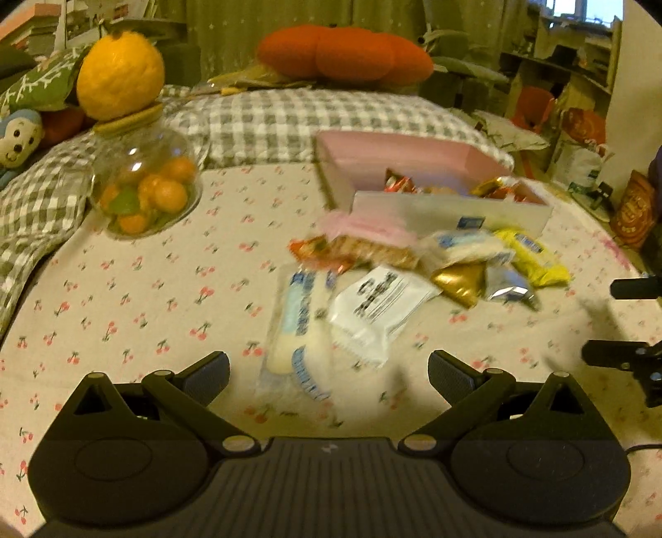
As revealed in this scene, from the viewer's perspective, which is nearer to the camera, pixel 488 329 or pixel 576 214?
pixel 488 329

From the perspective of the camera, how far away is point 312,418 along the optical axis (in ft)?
0.545

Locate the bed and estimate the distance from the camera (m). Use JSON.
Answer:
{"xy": [124, 298], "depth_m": 0.221}

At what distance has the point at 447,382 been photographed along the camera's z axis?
0.112m

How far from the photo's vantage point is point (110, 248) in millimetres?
266

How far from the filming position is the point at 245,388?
17.8cm

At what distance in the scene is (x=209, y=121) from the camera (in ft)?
1.183

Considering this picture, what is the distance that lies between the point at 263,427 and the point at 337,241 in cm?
13.7

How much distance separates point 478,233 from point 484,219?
0.156 ft

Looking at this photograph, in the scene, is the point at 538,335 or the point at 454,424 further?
the point at 538,335

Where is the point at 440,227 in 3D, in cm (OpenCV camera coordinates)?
(10.6, -5.1, 27.6)

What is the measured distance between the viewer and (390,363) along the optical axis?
194 millimetres

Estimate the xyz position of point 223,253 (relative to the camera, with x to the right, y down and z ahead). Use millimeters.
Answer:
(-95, -25, 268)

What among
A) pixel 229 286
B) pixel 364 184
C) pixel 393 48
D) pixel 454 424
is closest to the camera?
pixel 454 424

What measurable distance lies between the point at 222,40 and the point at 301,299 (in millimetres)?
2041

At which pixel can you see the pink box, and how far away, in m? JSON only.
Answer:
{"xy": [414, 154], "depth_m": 0.423}

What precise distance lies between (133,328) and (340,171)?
0.226 meters

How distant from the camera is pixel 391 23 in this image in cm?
142.4

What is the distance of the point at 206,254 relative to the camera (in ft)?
0.871
